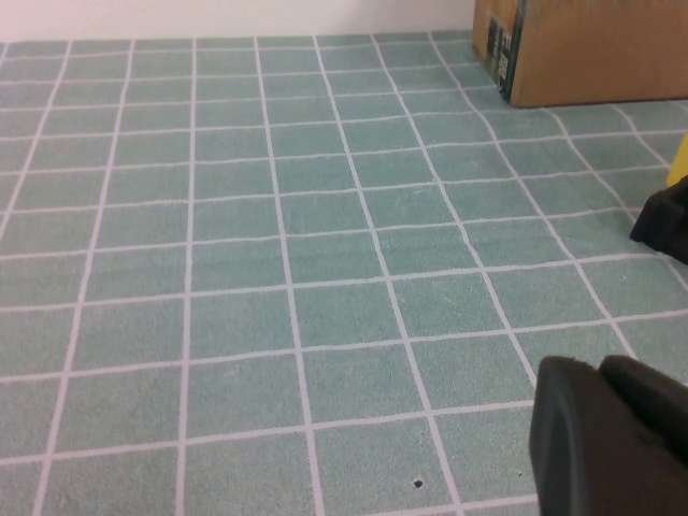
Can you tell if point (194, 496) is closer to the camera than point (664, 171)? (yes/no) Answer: yes
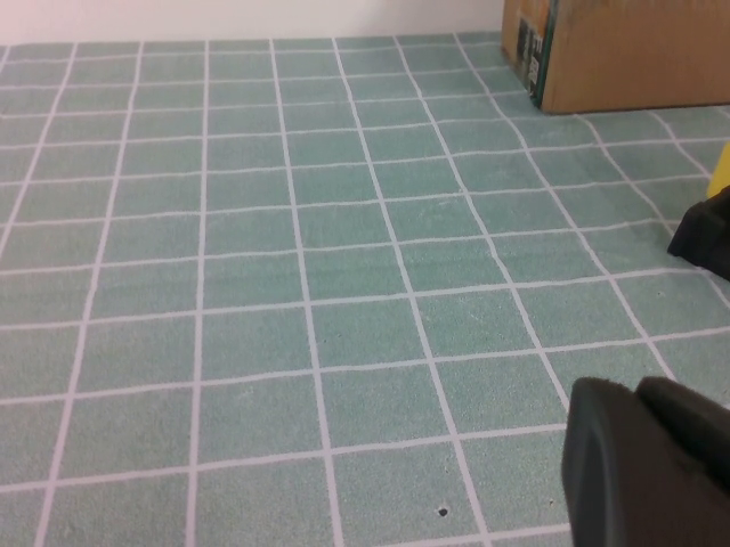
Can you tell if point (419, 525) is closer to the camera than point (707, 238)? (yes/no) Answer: yes
